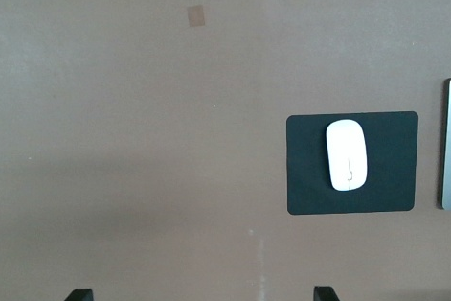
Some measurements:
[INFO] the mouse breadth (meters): 0.060
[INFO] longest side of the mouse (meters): 0.112
